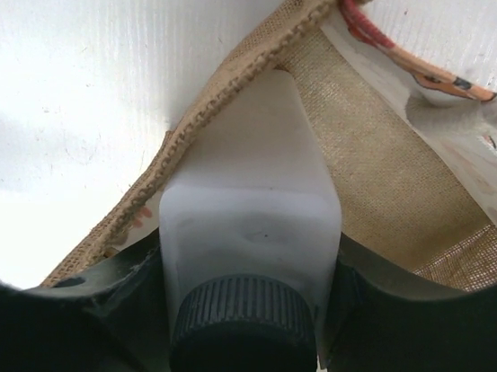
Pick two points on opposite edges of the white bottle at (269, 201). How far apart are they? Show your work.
Physical size ≈ 4.4 cm
Edges: (162, 196), (339, 205)
Apparent size = √((339 - 162)² + (205 - 196)²) = 177 px
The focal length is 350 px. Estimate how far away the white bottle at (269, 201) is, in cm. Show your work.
Depth = focal length × physical size / apparent size = 350 × 4.4 / 177 = 8.7 cm
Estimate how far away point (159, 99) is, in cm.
24.2
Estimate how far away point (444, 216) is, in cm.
26.0
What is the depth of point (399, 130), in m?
0.23
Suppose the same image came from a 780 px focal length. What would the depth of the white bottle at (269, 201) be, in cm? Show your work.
Depth = focal length × physical size / apparent size = 780 × 4.4 / 177 = 19.4 cm
